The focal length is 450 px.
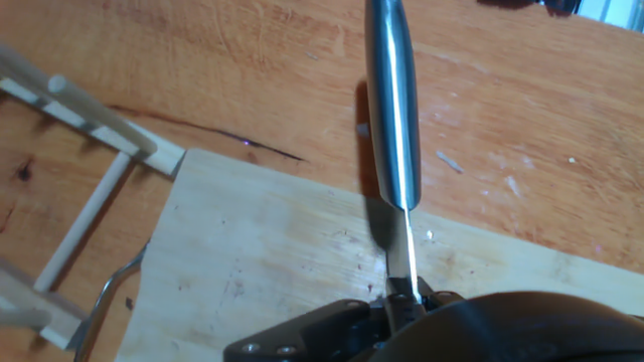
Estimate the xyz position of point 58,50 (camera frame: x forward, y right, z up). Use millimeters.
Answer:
(346, -204, 100)

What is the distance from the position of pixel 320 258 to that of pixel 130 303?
125mm

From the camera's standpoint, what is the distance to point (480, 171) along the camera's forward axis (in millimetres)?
296

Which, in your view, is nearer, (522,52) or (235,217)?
(235,217)

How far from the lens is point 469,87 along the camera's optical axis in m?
0.313

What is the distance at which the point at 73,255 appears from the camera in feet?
0.989

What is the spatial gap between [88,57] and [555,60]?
337 millimetres

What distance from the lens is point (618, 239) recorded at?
10.95 inches

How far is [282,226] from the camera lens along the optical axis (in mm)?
280

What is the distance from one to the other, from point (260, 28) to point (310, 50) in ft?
0.140

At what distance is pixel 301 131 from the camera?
0.314 metres

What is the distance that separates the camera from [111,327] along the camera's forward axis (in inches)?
11.22

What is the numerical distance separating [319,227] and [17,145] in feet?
0.753

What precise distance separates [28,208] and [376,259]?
24.0 centimetres

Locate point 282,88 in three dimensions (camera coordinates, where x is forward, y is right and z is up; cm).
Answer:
(32.4, -3.3, 6.7)

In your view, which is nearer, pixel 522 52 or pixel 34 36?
pixel 522 52

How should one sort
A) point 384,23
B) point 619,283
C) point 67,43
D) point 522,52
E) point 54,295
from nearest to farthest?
point 384,23 → point 619,283 → point 54,295 → point 522,52 → point 67,43

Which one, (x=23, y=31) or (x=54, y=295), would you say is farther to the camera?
(x=23, y=31)

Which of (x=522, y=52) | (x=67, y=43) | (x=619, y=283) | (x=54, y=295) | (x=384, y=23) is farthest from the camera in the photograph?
(x=67, y=43)

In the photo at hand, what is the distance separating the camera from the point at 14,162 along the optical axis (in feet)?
1.062

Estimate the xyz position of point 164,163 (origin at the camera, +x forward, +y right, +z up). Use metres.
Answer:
(0.302, -0.109, 0.013)

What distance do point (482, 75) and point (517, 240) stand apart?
0.118 meters

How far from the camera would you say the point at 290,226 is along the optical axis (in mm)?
279
